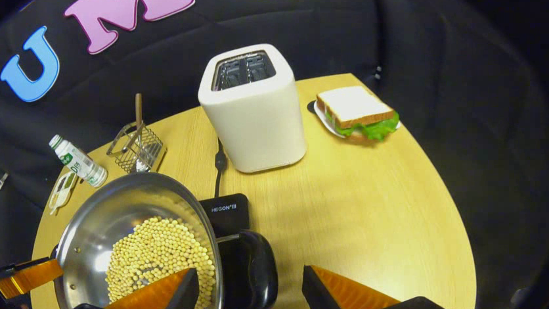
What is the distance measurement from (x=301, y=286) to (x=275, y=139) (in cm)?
21.2

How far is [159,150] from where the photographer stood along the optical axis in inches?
16.79

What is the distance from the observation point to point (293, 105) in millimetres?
254

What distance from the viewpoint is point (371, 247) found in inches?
8.47

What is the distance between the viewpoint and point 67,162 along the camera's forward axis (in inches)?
13.16

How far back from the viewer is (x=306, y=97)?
462 millimetres

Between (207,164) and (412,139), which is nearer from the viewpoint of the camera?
(412,139)

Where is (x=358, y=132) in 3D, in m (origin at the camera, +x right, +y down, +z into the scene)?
(0.132, -0.042, 0.313)

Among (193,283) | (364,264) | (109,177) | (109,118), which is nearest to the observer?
(193,283)

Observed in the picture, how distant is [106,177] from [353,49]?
946 mm

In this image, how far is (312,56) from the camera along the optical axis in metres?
0.66

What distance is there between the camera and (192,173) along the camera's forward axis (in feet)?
1.25

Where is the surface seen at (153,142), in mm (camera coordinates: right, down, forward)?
(-264, -38, 415)

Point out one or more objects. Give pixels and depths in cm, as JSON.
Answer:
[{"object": "round wooden table", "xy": [383, 215], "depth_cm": 24.1}, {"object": "plate", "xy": [328, 124], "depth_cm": 36.7}, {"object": "black induction cooktop", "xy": [228, 215], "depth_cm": 24.2}, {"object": "white toaster", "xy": [253, 112], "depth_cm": 24.4}]

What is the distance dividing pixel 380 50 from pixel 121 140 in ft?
3.10

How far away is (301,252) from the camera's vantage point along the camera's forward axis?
9.12 inches

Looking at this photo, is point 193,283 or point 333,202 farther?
point 333,202

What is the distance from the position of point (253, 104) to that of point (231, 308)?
0.828 feet
